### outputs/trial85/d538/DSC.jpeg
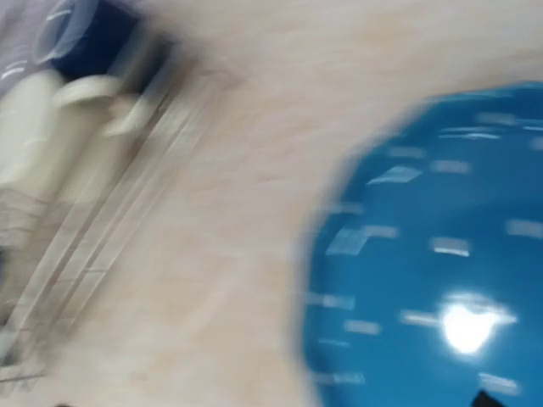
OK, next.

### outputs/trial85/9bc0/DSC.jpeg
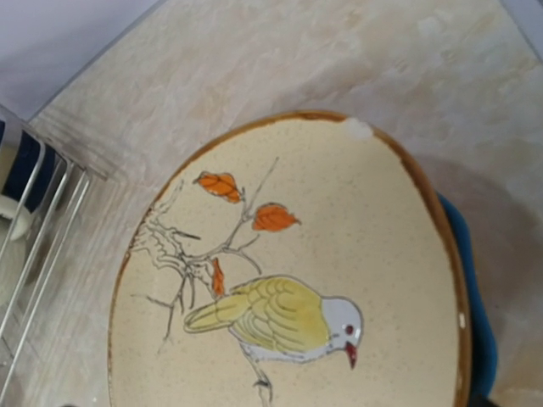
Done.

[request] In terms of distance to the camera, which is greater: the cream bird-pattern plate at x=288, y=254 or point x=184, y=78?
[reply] The more distant is point x=184, y=78.
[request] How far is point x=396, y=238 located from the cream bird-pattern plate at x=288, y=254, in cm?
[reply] Around 5.6 cm, point to point.
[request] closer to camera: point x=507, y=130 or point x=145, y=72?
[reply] Pretty sure it's point x=507, y=130.
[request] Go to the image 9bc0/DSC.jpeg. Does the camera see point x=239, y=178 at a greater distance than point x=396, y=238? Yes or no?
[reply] yes
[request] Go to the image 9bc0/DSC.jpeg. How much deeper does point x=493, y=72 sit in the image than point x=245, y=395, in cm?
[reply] About 3.3 cm.
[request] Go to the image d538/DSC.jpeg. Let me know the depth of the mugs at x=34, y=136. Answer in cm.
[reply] About 29.4 cm from the camera.
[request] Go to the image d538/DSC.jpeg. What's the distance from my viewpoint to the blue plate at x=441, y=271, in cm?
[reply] Around 19.3 cm.
